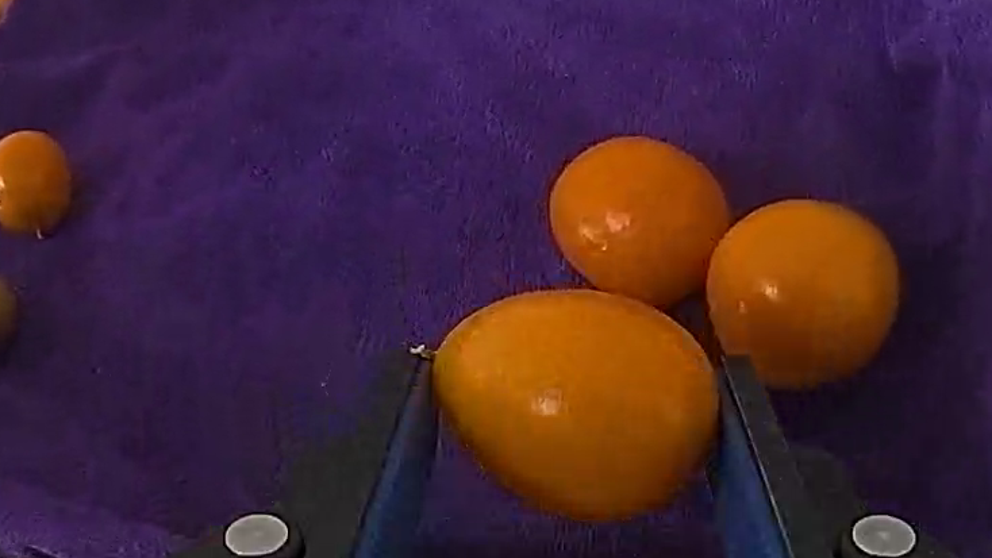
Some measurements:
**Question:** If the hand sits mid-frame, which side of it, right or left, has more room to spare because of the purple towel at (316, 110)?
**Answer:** right

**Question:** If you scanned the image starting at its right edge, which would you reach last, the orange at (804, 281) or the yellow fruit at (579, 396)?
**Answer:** the yellow fruit

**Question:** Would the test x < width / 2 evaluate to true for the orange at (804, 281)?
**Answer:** no

